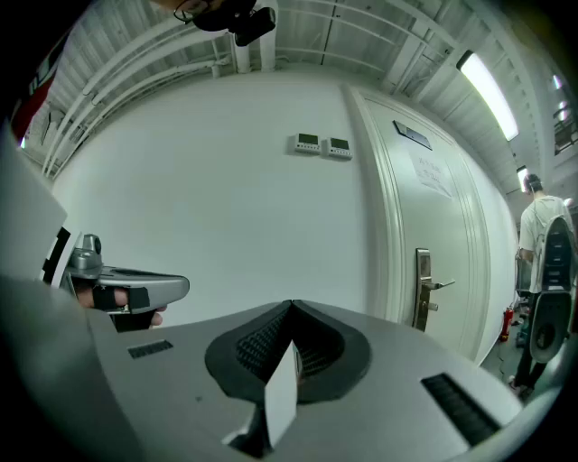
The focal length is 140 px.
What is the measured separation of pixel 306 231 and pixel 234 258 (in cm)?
20.3

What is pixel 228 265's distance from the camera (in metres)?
0.325

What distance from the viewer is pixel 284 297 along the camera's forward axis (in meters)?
0.319

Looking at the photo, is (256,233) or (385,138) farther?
(385,138)

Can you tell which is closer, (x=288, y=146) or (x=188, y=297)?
(x=188, y=297)

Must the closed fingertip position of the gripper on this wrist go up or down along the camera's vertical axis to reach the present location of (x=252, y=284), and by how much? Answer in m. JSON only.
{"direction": "down", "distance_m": 0.083}

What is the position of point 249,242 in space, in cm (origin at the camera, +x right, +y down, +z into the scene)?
(-10.3, 3.1, 34.6)

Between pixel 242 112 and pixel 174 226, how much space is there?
0.547 meters

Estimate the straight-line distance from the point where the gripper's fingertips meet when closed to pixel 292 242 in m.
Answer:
0.252

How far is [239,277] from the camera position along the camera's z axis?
0.321m

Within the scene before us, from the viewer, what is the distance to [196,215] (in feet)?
1.145

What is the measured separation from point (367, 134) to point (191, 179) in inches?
27.85

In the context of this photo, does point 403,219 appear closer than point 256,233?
No

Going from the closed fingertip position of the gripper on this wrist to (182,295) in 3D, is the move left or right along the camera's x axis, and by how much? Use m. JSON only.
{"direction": "left", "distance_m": 0.127}

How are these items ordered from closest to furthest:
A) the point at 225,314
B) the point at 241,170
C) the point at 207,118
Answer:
the point at 225,314 < the point at 241,170 < the point at 207,118

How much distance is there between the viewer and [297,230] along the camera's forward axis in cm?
36.6

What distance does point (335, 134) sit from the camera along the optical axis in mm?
482

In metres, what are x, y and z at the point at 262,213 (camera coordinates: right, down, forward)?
(-0.074, -0.046, 0.369)

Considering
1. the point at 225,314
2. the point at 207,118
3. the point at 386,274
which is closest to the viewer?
the point at 225,314

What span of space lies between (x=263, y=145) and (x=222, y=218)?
0.292m

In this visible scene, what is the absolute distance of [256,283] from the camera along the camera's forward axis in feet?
1.055

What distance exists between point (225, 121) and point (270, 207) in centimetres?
45.7

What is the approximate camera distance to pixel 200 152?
403mm

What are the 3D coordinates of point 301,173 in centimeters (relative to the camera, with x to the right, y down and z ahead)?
(3.7, -18.0, 41.3)

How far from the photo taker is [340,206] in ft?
1.300

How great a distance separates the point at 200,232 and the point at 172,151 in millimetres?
398

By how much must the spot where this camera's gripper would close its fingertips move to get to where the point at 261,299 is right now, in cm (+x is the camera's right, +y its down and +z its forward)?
(-6.2, 11.7, 20.6)
